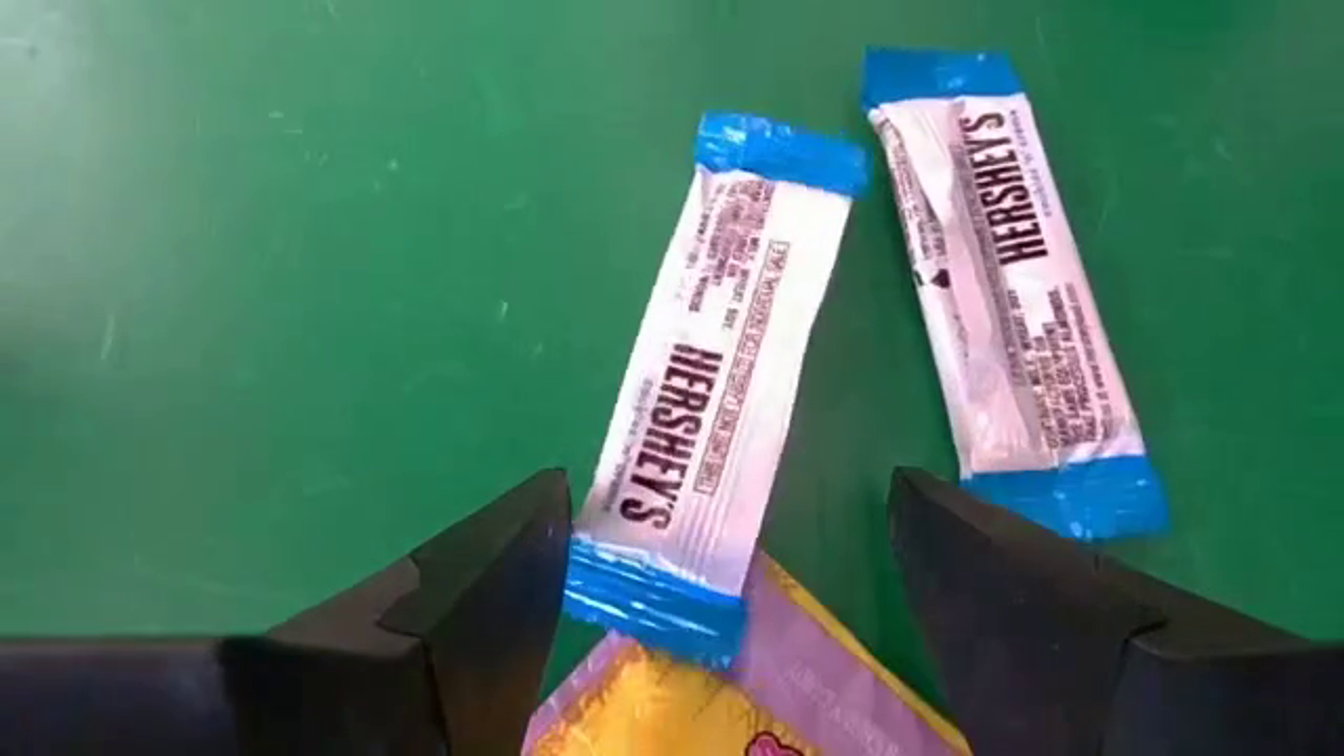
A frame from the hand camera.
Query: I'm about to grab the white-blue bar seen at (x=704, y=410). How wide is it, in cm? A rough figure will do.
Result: 3 cm
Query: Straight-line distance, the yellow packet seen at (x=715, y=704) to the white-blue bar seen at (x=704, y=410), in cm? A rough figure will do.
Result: 4 cm
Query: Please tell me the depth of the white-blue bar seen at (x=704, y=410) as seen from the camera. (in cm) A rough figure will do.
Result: 11 cm
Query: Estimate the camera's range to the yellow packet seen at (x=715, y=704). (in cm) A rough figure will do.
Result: 10 cm
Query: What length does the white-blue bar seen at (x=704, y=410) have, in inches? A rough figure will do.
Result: 4 in
